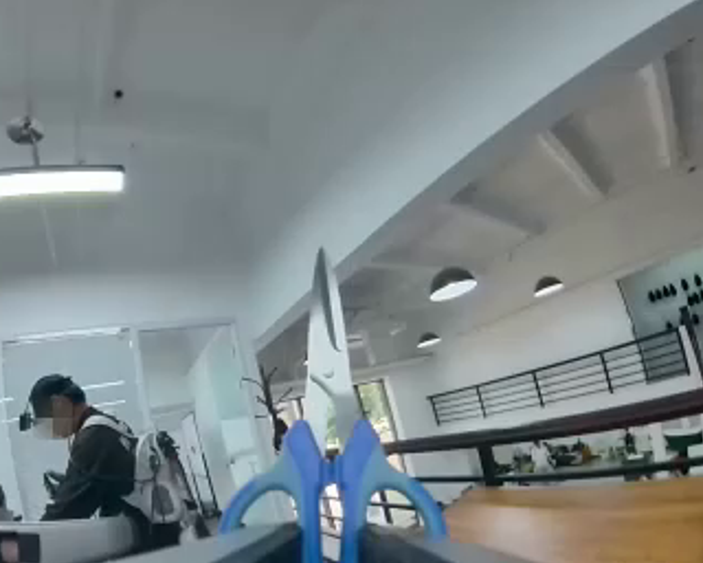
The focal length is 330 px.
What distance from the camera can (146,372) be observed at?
8.712 feet

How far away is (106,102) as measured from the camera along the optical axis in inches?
81.39

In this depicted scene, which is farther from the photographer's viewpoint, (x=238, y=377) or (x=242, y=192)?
(x=242, y=192)

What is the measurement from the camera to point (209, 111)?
2536 mm

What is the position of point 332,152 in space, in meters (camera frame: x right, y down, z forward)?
(-0.126, -0.913, 2.352)

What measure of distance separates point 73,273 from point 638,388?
8872 millimetres

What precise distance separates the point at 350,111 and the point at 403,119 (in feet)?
1.686

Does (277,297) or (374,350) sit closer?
(277,297)

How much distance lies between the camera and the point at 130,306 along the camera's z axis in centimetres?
262.4

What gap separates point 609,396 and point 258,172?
729.9cm

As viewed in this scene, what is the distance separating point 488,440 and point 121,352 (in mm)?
2838

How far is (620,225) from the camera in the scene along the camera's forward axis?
216.05 inches

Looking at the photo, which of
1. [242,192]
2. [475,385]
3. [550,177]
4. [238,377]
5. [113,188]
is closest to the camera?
[113,188]

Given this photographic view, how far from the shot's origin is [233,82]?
7.875 ft

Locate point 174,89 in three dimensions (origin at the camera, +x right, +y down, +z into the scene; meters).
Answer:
(-1.285, -1.510, 2.250)

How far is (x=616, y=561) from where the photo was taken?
0.460 m

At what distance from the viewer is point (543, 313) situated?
680.7cm
